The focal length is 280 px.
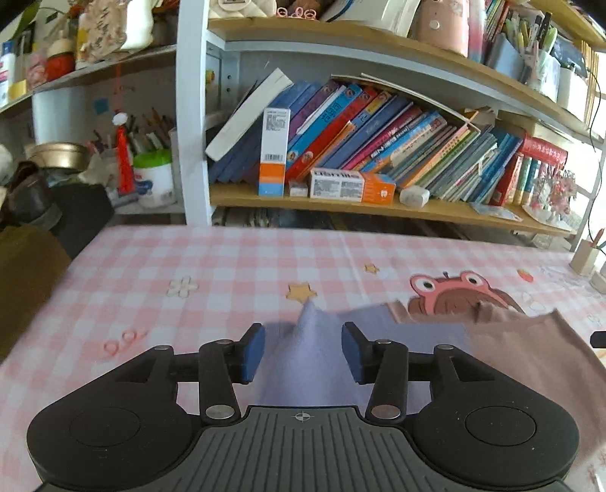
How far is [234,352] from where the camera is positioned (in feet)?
0.317

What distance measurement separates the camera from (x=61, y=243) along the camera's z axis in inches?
11.97

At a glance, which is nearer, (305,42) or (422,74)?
(305,42)

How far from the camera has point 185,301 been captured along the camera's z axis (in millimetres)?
293

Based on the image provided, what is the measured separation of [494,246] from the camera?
469 millimetres

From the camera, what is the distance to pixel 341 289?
1.091ft

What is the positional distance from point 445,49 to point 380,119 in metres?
0.179

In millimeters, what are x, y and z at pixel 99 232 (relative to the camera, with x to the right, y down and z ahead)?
(-360, -51, 402)

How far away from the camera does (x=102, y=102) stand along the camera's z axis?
1.749ft

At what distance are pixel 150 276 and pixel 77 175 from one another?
1.109 ft

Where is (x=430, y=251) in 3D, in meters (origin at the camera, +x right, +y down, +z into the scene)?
(0.204, -0.015, 0.427)

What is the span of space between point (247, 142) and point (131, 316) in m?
0.330

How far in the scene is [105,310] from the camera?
0.859ft

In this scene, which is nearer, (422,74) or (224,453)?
(224,453)

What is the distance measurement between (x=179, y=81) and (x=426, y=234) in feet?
1.966

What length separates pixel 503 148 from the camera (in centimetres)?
47.3

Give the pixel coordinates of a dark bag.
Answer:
[34, 197]

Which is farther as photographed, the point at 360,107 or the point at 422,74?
the point at 422,74
